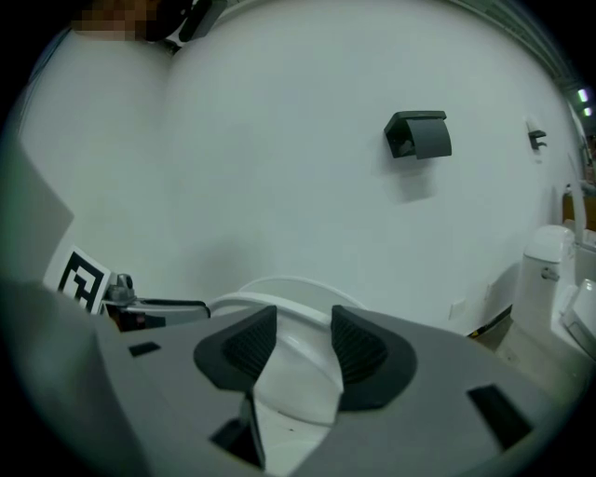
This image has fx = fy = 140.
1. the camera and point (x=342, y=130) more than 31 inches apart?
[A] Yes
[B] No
B
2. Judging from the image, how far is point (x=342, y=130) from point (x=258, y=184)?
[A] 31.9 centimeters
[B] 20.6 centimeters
A
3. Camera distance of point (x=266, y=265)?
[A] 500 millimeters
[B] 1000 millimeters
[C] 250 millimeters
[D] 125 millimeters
A
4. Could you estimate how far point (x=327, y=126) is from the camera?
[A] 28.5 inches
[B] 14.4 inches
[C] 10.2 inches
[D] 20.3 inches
B
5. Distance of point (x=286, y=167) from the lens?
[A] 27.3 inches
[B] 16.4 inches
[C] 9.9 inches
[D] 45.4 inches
B
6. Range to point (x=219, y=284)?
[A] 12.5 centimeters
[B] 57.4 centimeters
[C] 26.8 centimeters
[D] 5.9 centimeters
B
